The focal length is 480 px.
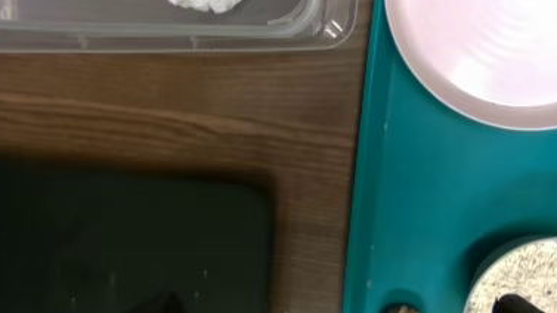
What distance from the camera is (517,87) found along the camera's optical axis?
0.996 ft

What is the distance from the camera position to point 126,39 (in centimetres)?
36.5

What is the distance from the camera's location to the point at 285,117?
1.140ft

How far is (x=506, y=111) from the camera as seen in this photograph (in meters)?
0.303

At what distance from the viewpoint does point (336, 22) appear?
1.079 ft

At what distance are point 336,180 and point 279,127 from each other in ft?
0.183

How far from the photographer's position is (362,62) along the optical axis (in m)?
0.330

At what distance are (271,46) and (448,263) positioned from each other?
19.9cm

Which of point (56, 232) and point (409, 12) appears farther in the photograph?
point (56, 232)

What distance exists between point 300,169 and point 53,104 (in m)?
0.195

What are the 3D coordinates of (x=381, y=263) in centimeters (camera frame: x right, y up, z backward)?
(7.5, -7.7, -34.2)

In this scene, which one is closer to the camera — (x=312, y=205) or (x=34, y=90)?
(x=312, y=205)

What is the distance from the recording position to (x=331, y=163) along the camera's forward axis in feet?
1.129

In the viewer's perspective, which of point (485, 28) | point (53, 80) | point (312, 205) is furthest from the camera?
point (53, 80)

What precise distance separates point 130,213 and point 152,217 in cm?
1.8

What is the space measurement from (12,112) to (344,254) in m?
0.276

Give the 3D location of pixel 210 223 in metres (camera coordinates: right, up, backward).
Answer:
(-0.049, -0.050, -0.368)

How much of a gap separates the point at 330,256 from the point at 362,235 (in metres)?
0.030

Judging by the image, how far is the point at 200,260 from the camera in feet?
1.225

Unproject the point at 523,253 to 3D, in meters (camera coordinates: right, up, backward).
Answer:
(0.165, -0.065, -0.306)

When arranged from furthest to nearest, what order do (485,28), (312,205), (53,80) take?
(53,80), (312,205), (485,28)

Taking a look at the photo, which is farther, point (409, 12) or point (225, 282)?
point (225, 282)

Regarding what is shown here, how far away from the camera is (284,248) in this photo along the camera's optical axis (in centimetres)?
36.0
